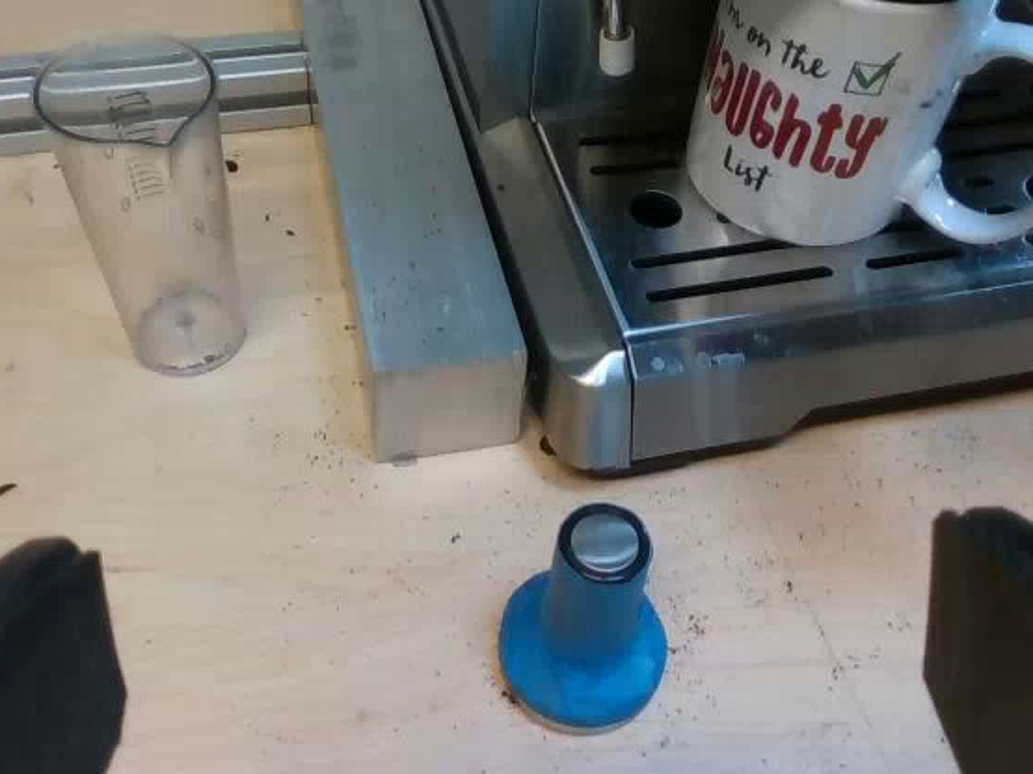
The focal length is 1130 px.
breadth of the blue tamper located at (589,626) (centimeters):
5
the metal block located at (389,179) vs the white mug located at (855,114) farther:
metal block
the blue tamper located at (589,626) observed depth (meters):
0.30
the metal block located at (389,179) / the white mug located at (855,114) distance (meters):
0.16
